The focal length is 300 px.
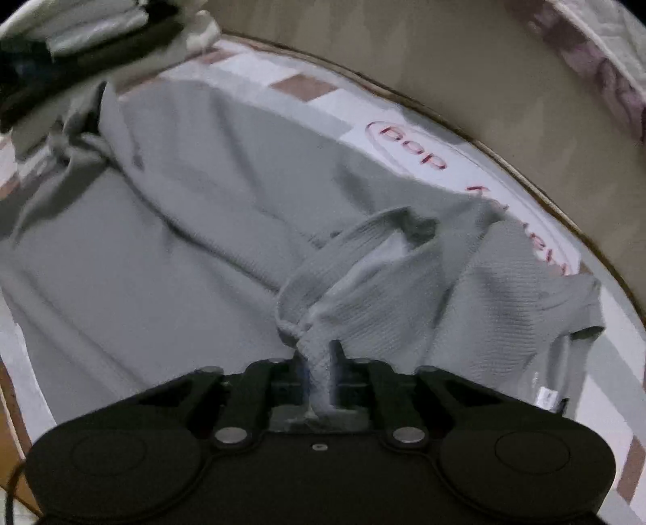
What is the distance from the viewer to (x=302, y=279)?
0.539 feet

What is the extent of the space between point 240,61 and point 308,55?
0.367 feet

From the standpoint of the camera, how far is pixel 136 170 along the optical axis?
0.725 ft

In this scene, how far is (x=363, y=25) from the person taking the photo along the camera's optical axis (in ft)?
0.966

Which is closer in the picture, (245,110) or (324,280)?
(324,280)

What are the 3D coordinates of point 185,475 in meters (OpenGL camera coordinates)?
(-0.023, -0.035, -0.041)

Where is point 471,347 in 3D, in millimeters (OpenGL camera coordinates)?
(77, -34, -132)

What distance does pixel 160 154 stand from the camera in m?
0.236

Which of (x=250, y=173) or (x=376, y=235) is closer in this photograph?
(x=376, y=235)

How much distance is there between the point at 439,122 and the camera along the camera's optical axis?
321mm

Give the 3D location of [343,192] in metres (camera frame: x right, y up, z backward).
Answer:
(0.021, 0.068, -0.228)

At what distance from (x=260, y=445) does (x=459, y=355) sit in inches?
4.38

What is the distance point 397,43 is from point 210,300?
0.377 m

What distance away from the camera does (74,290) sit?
6.77 inches

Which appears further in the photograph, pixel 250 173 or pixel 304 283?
pixel 250 173

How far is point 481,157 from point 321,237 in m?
0.244

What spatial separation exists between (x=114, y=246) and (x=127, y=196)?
0.172 ft

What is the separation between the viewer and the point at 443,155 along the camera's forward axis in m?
0.285

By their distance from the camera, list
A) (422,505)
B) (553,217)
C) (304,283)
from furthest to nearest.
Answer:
(553,217) > (304,283) > (422,505)

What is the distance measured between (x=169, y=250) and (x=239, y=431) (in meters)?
0.173

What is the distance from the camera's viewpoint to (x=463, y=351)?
0.431 feet

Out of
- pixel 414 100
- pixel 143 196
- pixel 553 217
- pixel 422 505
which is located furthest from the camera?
pixel 414 100

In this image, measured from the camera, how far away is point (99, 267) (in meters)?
0.184
